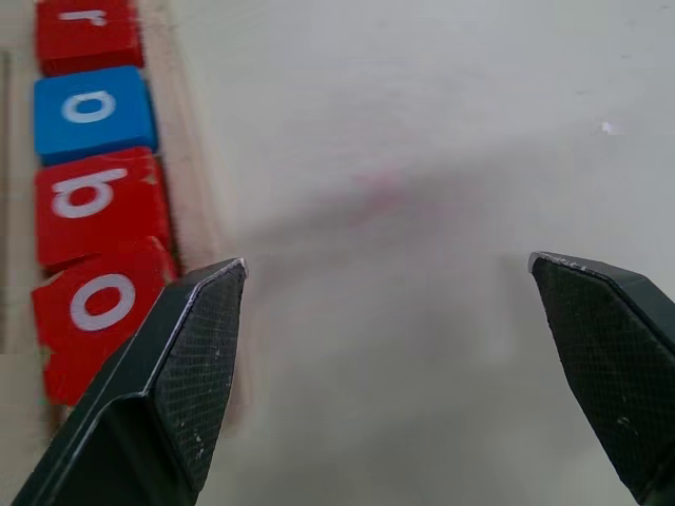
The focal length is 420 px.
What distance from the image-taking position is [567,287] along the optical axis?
86 millimetres

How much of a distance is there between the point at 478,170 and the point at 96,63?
5.15 inches

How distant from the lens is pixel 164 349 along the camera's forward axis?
0.06 m

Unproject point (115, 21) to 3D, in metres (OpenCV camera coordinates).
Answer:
(-0.075, -0.080, 0.141)

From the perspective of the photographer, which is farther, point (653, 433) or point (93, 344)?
point (93, 344)

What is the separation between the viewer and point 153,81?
13.7 cm

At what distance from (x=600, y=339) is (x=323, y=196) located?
0.264 feet

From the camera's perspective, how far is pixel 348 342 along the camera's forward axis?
106 millimetres

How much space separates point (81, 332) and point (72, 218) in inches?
1.25

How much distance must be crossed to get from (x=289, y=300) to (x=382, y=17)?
0.13 m

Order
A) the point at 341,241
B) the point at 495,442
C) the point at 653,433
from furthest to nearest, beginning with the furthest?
the point at 341,241 > the point at 495,442 > the point at 653,433

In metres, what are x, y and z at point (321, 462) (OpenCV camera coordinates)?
(-0.003, 0.046, 0.091)

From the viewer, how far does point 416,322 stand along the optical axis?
0.11m

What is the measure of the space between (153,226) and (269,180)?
0.04 metres

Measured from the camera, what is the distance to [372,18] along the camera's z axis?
16.7 cm

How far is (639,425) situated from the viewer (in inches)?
2.56

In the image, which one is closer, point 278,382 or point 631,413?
point 631,413

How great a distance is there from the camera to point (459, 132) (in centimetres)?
14.3

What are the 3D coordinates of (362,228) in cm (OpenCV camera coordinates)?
(0.9, -0.7, 12.2)

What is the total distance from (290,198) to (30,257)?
0.230 ft

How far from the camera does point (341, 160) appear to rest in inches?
5.27

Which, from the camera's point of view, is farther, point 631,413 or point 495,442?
point 495,442

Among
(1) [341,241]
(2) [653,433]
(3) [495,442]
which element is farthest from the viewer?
(1) [341,241]
